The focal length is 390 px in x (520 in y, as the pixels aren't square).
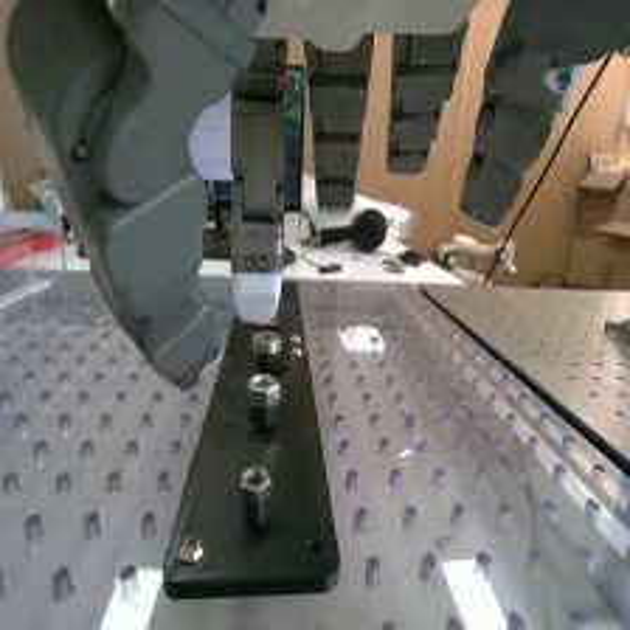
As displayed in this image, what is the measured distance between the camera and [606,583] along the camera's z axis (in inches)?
6.37

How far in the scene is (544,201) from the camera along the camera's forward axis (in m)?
2.954

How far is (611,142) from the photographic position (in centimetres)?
293.0

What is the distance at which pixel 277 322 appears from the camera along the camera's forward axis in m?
0.370

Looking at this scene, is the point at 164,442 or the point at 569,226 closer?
the point at 164,442

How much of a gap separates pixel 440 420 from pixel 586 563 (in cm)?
10.4

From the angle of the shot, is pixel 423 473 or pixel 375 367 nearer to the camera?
pixel 423 473

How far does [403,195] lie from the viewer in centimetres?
273.0

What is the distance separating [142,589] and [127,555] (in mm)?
18

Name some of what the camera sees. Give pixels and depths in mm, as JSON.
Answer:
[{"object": "flat black bar", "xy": [305, 527], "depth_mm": 168}]

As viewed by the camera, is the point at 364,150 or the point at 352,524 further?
the point at 364,150

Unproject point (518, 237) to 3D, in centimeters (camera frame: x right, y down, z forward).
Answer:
(155.3, -44.7, 298.1)

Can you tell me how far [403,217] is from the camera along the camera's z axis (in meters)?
1.318

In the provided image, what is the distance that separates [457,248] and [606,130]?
1427 mm

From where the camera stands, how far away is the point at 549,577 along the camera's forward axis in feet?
0.532

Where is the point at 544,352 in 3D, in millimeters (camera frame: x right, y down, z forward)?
(226, 30, 385)

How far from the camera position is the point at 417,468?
0.219 meters

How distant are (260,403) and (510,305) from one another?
0.421 metres
